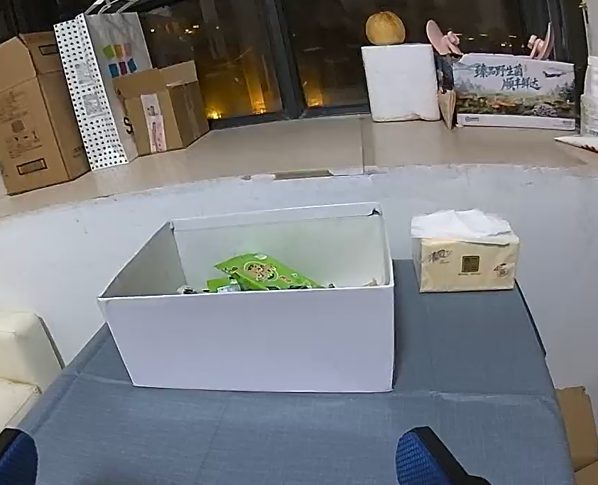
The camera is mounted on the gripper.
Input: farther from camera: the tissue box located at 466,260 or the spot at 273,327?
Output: tissue box located at 466,260
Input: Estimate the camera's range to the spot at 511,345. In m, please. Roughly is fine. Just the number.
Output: 0.44
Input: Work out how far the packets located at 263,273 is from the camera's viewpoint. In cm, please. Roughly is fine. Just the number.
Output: 53
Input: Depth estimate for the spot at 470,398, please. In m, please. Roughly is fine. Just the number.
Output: 0.38
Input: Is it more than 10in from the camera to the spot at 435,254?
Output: Yes.
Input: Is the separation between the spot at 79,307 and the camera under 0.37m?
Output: No.
